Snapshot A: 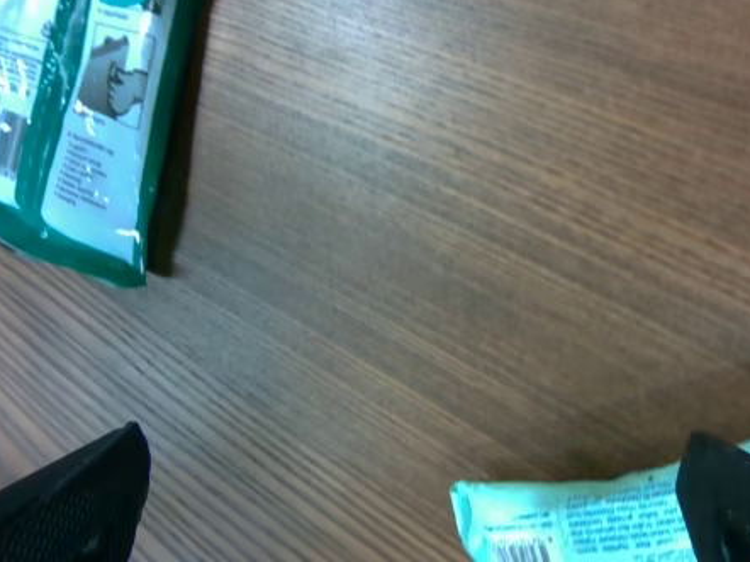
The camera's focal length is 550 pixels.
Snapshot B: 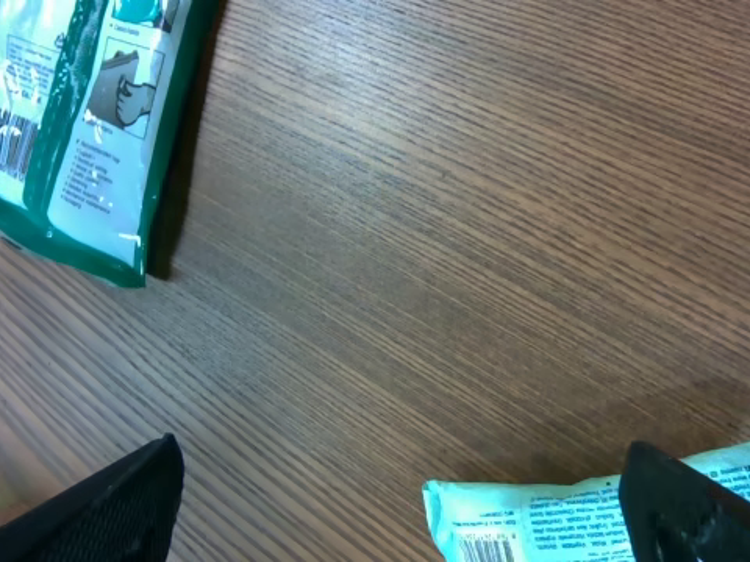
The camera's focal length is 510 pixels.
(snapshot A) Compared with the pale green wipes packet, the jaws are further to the left in the image.
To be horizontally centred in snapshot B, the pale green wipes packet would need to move left.
